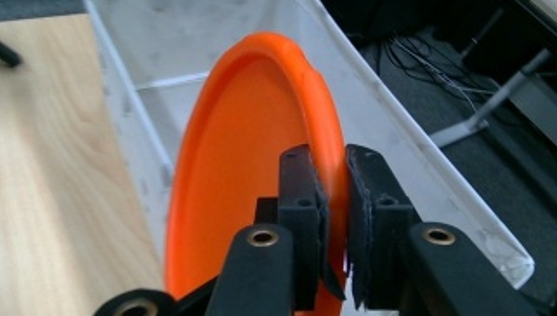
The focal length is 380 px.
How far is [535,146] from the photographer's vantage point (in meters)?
1.895

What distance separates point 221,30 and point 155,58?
0.102 m

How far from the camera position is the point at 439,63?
2.105 m

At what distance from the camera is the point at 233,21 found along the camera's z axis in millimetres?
552

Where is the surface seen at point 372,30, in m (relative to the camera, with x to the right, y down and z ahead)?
(0.486, -0.660, 1.911)

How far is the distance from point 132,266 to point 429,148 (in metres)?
0.359

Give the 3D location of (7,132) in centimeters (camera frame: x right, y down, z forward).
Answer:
(-34.1, -3.2, 49.1)

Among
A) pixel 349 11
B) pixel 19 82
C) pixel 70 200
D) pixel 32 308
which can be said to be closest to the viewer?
pixel 32 308

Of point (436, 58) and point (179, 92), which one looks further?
point (436, 58)

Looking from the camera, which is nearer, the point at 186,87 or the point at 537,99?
the point at 186,87

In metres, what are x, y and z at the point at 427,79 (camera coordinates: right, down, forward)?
(0.814, -0.431, 2.003)

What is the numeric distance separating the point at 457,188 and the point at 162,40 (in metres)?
0.419

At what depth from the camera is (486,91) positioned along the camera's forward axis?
79.90 inches

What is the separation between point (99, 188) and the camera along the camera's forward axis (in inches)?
18.86

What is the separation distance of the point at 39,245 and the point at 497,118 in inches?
82.91

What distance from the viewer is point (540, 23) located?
3.147ft

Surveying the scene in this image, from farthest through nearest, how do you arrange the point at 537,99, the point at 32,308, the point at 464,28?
the point at 464,28 → the point at 537,99 → the point at 32,308

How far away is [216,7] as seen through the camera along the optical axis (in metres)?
0.516

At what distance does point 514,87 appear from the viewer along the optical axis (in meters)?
1.556

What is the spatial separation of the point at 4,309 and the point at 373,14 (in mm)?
1797

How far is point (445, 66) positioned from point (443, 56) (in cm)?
9.5

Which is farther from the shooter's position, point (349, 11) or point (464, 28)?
point (464, 28)

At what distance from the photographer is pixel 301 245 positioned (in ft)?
0.259
